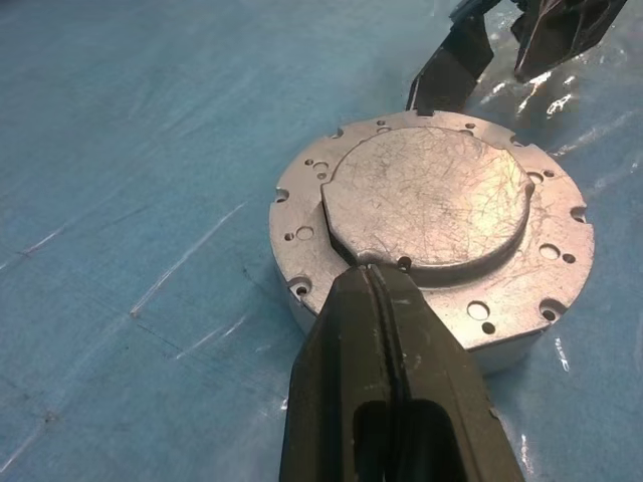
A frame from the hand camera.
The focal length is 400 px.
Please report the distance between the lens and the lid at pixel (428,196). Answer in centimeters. The lid at pixel (428,196) sits about 12.0 cm away.
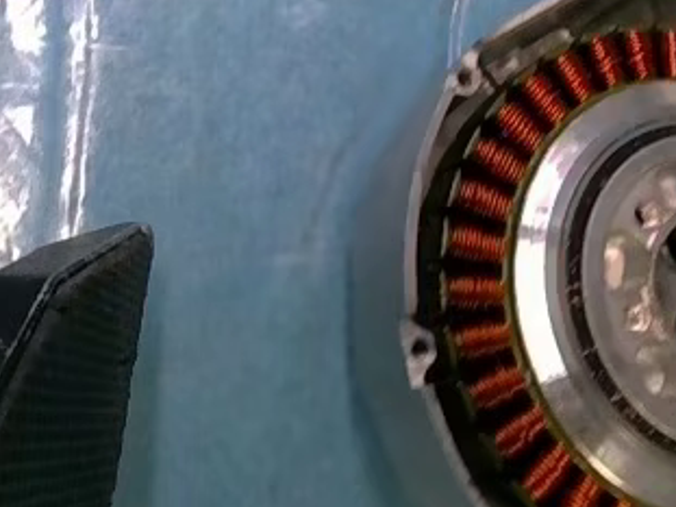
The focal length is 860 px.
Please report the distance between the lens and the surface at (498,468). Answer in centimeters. The surface at (498,468) sits about 11.0 cm away.
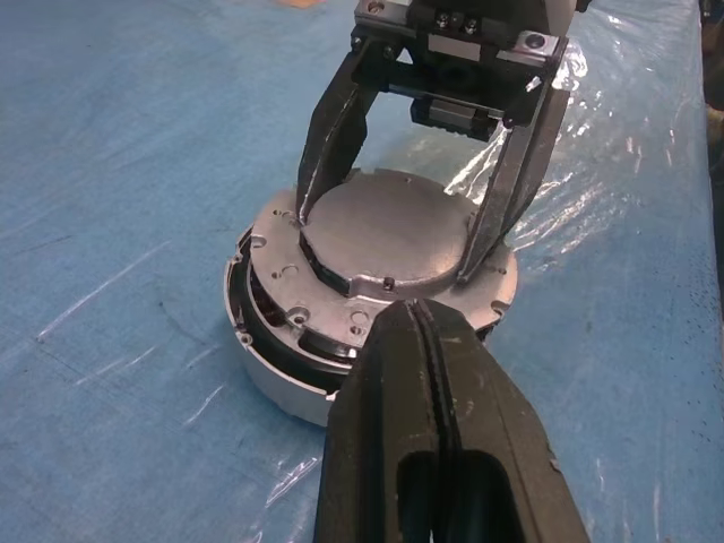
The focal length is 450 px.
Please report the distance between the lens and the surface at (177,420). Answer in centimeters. The surface at (177,420) sits about 14.3 cm away.
